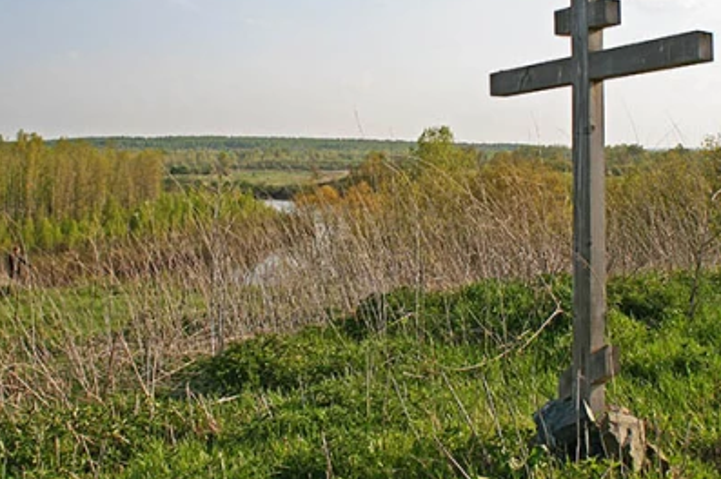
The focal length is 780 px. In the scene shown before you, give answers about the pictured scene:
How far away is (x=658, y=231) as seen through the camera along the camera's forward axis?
892 centimetres

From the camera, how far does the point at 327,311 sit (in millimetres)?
7744

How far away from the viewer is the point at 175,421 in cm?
427

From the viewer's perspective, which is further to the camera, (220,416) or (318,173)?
(318,173)

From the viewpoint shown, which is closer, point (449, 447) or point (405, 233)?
point (449, 447)

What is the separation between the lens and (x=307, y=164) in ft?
26.2

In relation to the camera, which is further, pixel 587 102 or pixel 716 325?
pixel 716 325

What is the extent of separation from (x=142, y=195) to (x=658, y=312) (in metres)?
38.7

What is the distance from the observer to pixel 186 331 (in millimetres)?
7410

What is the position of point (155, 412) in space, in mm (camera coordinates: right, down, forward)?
(-1097, 926, 4283)

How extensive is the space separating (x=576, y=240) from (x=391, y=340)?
2.88m

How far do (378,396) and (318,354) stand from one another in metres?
1.41

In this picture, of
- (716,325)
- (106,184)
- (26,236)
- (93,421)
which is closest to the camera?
(93,421)

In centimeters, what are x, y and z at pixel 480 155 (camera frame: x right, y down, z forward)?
(151, -106, 976)

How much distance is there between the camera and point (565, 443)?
10.3 feet

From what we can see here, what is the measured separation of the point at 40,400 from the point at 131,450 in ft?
3.50

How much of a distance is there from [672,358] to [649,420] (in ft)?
3.61

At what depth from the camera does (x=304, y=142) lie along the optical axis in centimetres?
901

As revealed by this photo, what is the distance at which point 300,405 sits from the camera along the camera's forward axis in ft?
15.0

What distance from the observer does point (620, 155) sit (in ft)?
42.4

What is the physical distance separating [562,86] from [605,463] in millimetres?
1572

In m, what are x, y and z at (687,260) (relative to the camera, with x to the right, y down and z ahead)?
(3.58, 0.23, 8.50)

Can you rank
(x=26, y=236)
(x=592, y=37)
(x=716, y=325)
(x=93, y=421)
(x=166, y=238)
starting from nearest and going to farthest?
(x=592, y=37) → (x=93, y=421) → (x=716, y=325) → (x=166, y=238) → (x=26, y=236)
